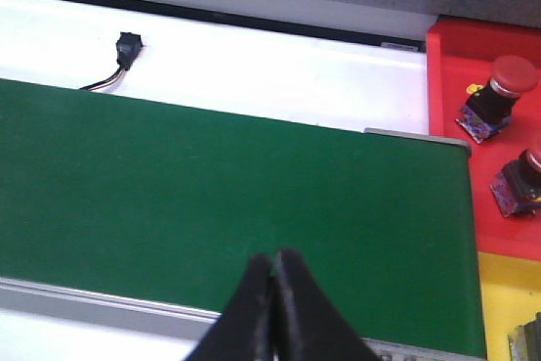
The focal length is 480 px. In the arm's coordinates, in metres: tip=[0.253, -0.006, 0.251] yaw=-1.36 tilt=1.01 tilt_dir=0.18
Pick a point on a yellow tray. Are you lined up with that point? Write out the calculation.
Yellow tray: at (520, 287)
Going straight down, the gripper lands: below the picture
Error right in the picture ≈ 0.191 m
Error up in the picture ≈ 0.097 m
Picture right, in the arm's axes = (cos(yaw), sin(yaw)) = (cos(-1.36), sin(-1.36)) = (0.209, -0.978)
Picture up, in the arm's axes = (-sin(yaw), cos(yaw)) = (0.978, 0.209)
Move = error right × picture right + error up × picture up = 0.191 × (0.209, -0.978) + 0.097 × (0.978, 0.209) = (0.135, -0.167) m
New position = tip + move = (0.253, -0.006) + (0.135, -0.167) = (0.388, -0.173) m
Distance to move = √(0.135² + (-0.167)²) = 0.215 m
Lined up (within 0.02 m)? 0.215 ≥ 0.02, so no
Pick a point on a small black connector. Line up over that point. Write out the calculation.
Small black connector: at (129, 44)
Going straight down, the gripper lands: below the picture
Error right in the picture ≈ -0.135 m
Error up in the picture ≈ 0.339 m
Picture right, in the arm's axes = (cos(yaw), sin(yaw)) = (cos(-1.36), sin(-1.36)) = (0.209, -0.978)
Picture up, in the arm's axes = (-sin(yaw), cos(yaw)) = (0.978, 0.209)
Move = error right × picture right + error up × picture up = -0.135 × (0.209, -0.978) + 0.339 × (0.978, 0.209) = (0.303, 0.203) m
New position = tip + move = (0.253, -0.006) + (0.303, 0.203) = (0.556, 0.197) m
Distance to move = √(0.303² + 0.203²) = 0.365 m
Lined up before moving (within 0.02 m)? 0.365 ≥ 0.02, so no
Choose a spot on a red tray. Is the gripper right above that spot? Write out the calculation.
Red tray: at (463, 47)
Going straight down, the gripper lands: below the picture
Error right in the picture ≈ 0.200 m
Error up in the picture ≈ 0.340 m
Picture right, in the arm's axes = (cos(yaw), sin(yaw)) = (cos(-1.36), sin(-1.36)) = (0.209, -0.978)
Picture up, in the arm's axes = (-sin(yaw), cos(yaw)) = (0.978, 0.209)
Move = error right × picture right + error up × picture up = 0.200 × (0.209, -0.978) + 0.340 × (0.978, 0.209) = (0.374, -0.125) m
New position = tip + move = (0.253, -0.006) + (0.374, -0.125) = (0.627, -0.131) m
Distance to move = √(0.374² + (-0.125)²) = 0.394 m
Lined up (within 0.02 m)? 0.394 ≥ 0.02, so no
